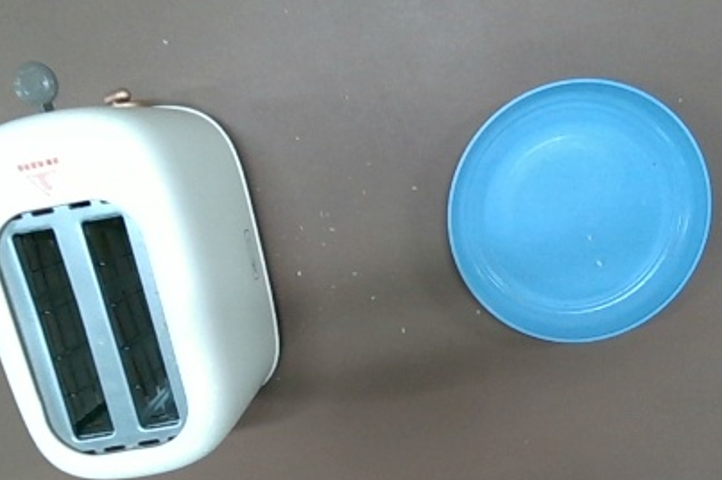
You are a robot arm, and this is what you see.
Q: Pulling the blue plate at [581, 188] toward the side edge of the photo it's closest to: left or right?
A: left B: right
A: B
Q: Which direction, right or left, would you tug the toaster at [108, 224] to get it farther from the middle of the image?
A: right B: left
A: B
